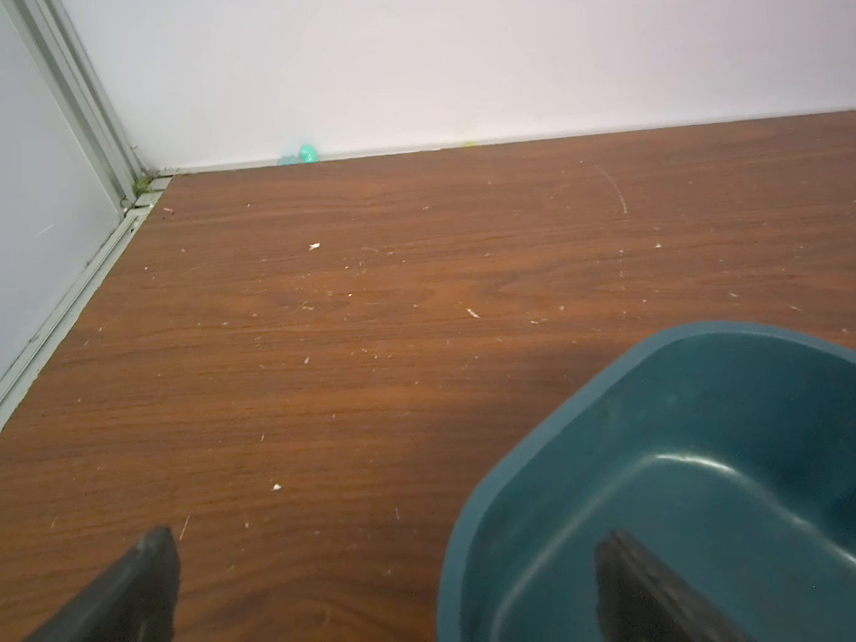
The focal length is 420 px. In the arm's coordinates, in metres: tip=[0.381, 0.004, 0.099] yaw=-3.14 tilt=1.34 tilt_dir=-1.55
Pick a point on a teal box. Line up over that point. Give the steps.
Teal box: at (758, 475)
Spot straight below the gripper: (400, 624)
Error right in the image ≈ 0.146 m
Error up in the image ≈ 0.041 m
Image right, in the arm's axes = (cos(yaw), sin(yaw)) = (cos(-3.14), sin(-3.14)) = (-1.000, -0.002)
Image up, in the arm's axes = (-sin(yaw), cos(yaw)) = (0.002, -1.000)
Move = error right × image right + error up × image up = 0.146 × (-1.000, -0.002) + 0.041 × (0.002, -1.000) = (-0.146, -0.041) m
Goal = tip + move = (0.381, 0.004) + (-0.146, -0.041) = (0.235, -0.037) m
Length of the move = √((-0.146)² + (-0.041)²) = 0.152 m
Already lined up (within 0.02 m)? 0.152 ≥ 0.02, so no
